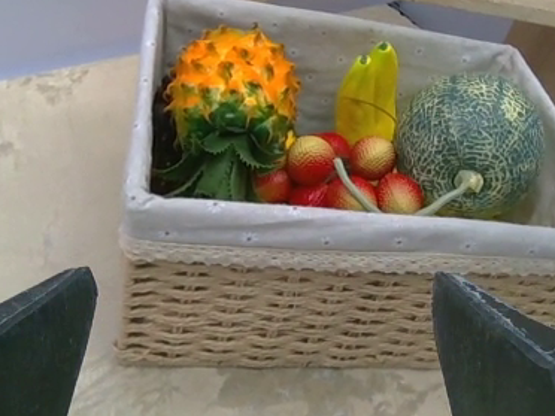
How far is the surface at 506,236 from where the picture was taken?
37.1 cm.
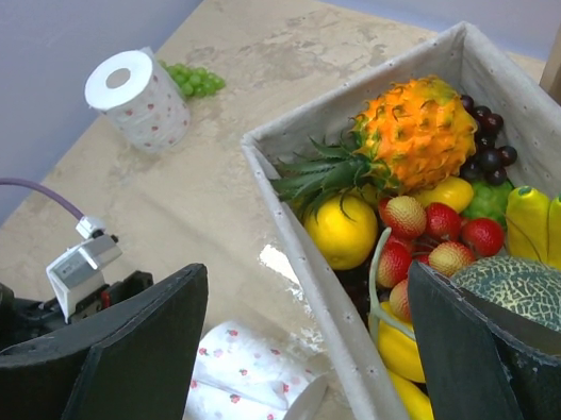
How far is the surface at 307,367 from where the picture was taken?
40.6 cm.
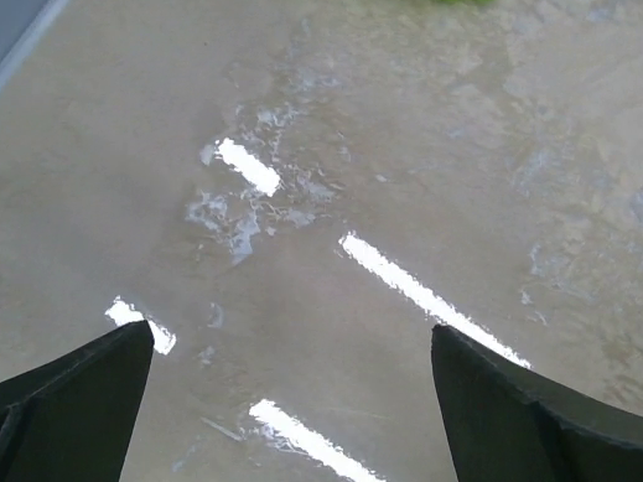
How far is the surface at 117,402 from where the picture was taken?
12.0 cm.
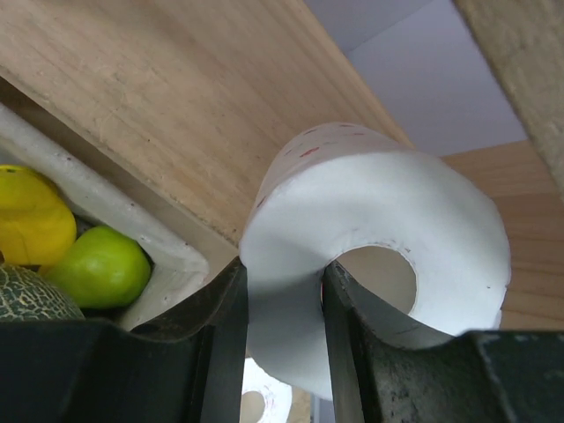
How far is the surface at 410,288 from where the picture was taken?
13.4 cm.
